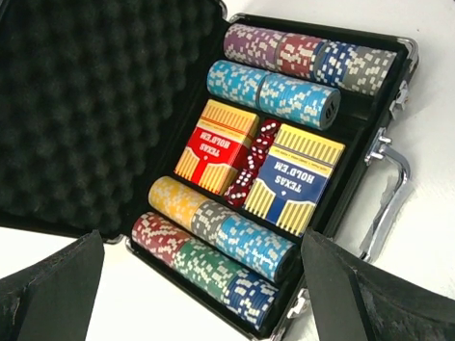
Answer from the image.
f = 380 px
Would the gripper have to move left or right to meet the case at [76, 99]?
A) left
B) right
A) left
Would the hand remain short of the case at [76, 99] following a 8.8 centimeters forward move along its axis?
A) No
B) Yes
B) Yes
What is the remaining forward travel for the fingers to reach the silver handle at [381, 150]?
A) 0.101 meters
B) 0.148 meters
B) 0.148 meters
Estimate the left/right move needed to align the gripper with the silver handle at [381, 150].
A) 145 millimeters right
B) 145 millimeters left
A) 145 millimeters right
